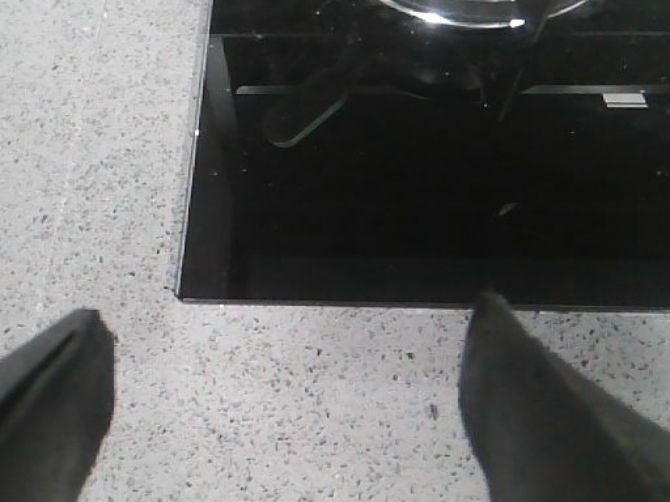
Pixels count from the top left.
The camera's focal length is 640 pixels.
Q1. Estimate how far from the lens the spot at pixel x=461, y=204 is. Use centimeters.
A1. 30.0

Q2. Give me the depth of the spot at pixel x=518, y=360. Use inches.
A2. 4.1

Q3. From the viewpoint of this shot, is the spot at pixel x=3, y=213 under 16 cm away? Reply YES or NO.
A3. NO

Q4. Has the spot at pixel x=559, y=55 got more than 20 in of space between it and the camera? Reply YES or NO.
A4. NO

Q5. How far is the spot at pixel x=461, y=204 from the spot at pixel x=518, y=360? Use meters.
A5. 0.203

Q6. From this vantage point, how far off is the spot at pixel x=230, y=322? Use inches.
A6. 11.0

